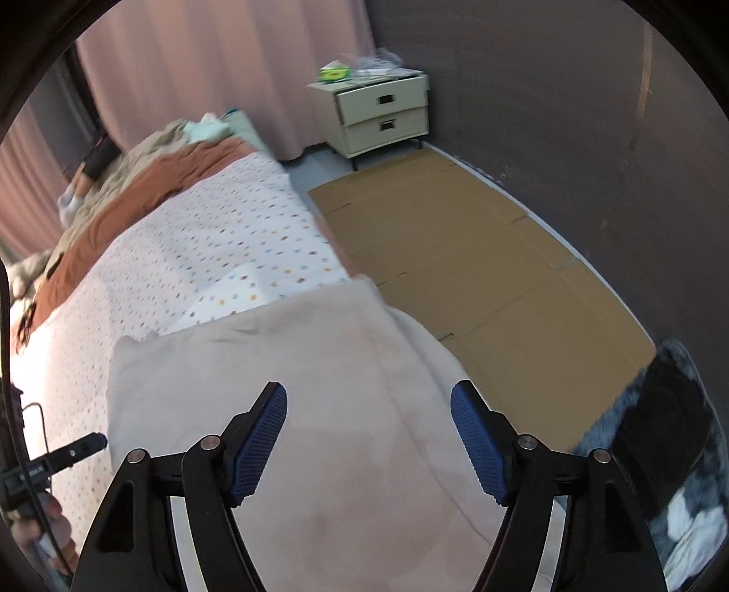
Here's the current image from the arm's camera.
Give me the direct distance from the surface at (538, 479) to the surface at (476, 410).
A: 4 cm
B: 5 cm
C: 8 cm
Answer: A
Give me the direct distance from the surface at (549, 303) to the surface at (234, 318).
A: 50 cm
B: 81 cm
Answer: B
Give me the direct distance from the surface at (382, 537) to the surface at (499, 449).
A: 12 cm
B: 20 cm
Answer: A
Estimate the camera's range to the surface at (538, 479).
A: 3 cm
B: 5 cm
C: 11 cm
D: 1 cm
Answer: B
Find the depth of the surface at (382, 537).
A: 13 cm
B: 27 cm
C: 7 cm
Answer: A
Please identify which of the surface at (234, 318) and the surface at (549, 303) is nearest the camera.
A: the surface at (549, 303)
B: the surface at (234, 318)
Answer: B
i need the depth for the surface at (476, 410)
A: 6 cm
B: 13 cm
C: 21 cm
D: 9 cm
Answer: D
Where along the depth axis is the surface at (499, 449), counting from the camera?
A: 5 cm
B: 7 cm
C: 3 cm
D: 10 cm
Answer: B
